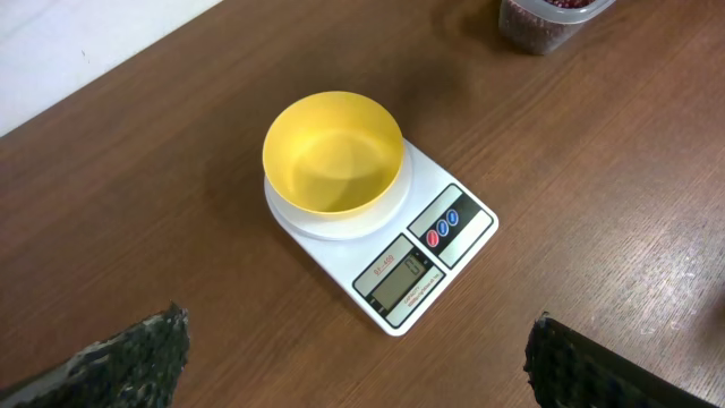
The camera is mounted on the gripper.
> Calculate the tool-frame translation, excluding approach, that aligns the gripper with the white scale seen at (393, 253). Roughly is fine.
right: 0.03 metres and down: 0.12 metres
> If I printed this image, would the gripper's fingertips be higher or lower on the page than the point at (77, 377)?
higher
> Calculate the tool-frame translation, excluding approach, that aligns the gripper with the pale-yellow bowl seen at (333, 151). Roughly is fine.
left: 0.03 metres and down: 0.04 metres
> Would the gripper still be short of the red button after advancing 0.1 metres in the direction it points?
yes
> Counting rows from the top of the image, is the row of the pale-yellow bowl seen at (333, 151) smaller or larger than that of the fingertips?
smaller
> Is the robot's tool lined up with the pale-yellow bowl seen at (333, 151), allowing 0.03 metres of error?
no
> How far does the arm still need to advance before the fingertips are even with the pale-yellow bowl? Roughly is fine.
approximately 0.27 metres
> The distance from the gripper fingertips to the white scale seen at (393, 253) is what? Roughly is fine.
approximately 0.24 metres
